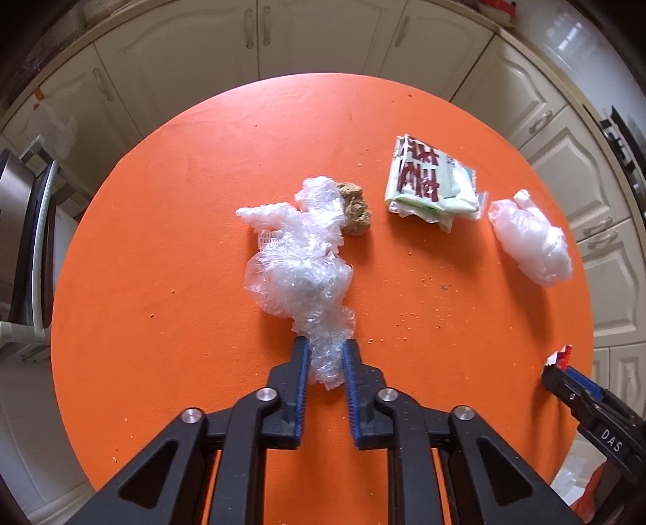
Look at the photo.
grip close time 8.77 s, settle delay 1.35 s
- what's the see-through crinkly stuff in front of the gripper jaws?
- crumpled clear plastic wrap
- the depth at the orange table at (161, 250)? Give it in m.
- 0.132 meters
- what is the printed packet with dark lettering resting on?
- the orange table
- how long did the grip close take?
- The grip close took 8.77 s.
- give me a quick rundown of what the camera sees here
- A round orange table holds crumpled clear and white plastic, a printed packet, a brown lump and scattered crumbs. Black gripper jaws with blue inner edges reach in from the bottom, and a second black arm is at the right. Cream cabinets with metal handles line the background.
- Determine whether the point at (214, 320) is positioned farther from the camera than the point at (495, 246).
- nope
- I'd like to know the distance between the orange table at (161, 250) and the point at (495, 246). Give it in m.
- 0.241 meters
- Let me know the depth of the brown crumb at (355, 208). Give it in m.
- 0.135 meters
